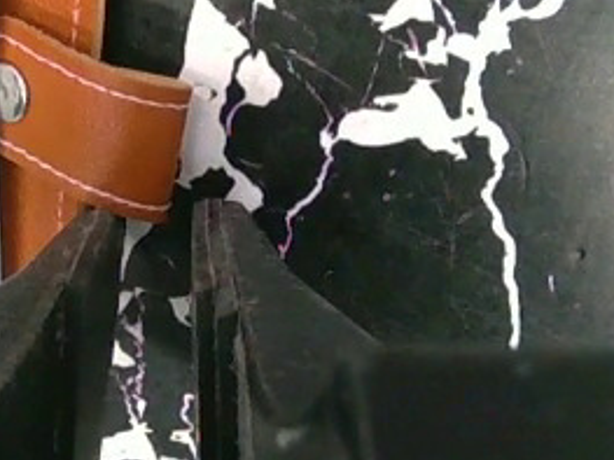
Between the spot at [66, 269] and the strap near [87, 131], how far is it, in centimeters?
2.9cm
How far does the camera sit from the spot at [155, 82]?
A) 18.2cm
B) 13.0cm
B) 13.0cm
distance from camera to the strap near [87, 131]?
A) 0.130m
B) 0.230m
A) 0.130m
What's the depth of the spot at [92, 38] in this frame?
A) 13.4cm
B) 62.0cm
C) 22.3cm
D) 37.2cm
A) 13.4cm
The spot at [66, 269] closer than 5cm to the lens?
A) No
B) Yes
A) No
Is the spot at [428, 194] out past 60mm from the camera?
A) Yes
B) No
A) Yes
